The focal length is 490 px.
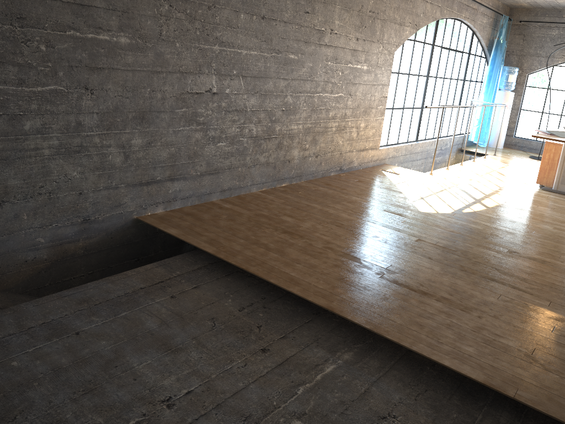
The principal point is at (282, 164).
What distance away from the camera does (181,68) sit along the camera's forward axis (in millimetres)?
3352

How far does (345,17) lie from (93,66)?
272 cm

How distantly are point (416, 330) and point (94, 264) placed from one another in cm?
204

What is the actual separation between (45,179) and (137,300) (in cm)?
93

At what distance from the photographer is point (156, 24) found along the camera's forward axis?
311cm

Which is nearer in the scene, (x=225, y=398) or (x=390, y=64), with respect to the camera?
(x=225, y=398)

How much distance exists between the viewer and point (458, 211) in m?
4.42

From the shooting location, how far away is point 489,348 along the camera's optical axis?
7.25 ft

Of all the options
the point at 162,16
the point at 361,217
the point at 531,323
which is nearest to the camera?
the point at 531,323

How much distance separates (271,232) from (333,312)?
104 centimetres

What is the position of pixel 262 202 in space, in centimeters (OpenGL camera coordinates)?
(-16, -31, -398)

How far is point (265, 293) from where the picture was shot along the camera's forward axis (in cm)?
264

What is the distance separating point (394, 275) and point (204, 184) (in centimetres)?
163

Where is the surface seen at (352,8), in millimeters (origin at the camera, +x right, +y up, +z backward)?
(693, 1554, -4834)

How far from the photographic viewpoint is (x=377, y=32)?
5.32 meters

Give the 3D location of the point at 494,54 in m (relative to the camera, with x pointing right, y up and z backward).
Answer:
(3.65, 1.90, -8.39)

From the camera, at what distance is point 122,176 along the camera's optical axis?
3170mm

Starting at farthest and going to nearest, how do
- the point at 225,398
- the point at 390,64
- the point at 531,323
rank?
the point at 390,64, the point at 531,323, the point at 225,398

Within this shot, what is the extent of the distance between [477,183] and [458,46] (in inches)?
1097

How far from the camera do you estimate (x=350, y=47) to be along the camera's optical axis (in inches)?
195

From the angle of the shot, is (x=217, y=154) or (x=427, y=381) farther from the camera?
(x=217, y=154)

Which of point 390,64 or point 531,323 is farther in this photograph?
point 390,64

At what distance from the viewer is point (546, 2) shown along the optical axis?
25.8ft
